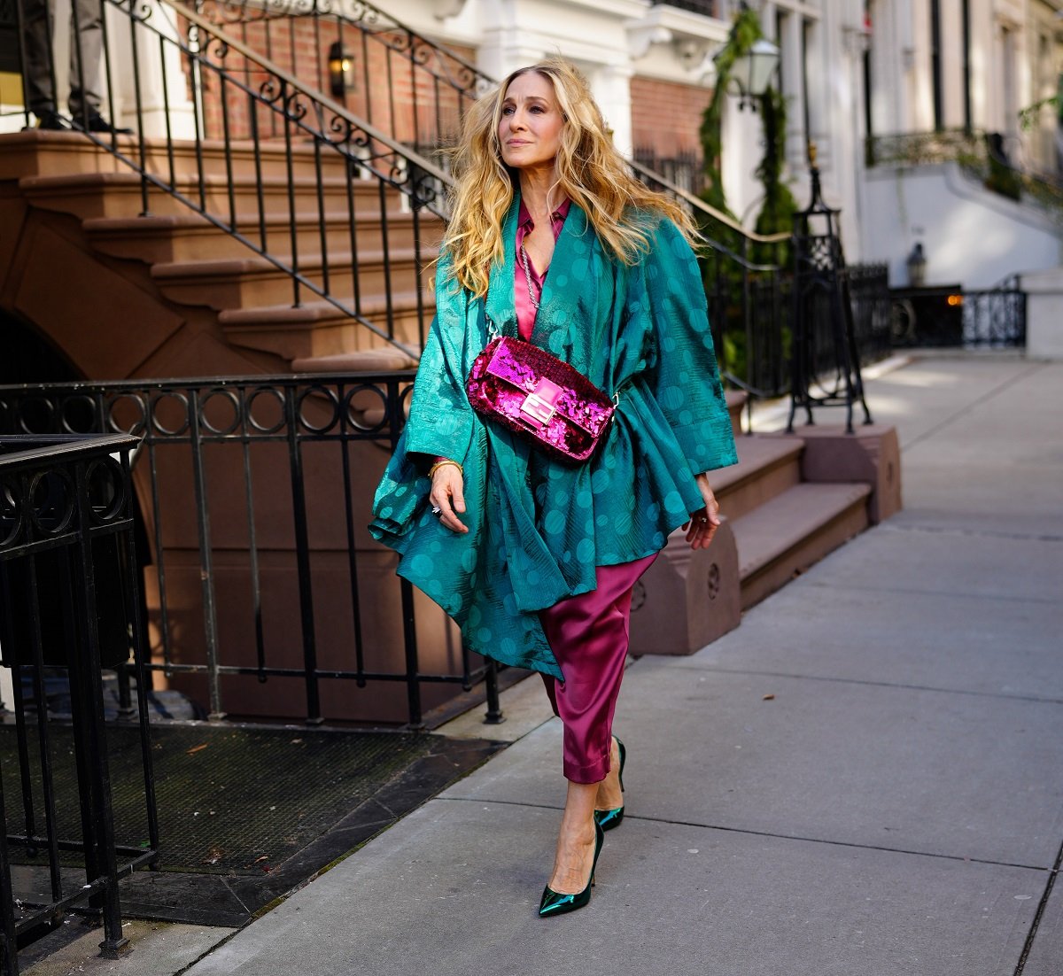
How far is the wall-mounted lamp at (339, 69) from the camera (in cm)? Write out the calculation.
Edges: (340, 41), (342, 97)
Actual size ≈ 39.1 cm
Size in the image = √((342 - 340)² + (97 - 41)²) = 56 px
Focal length ≈ 1440 px
Depth = focal length · actual size / size in the image = 1440 · 39.1 / 56 = 1005.4 cm
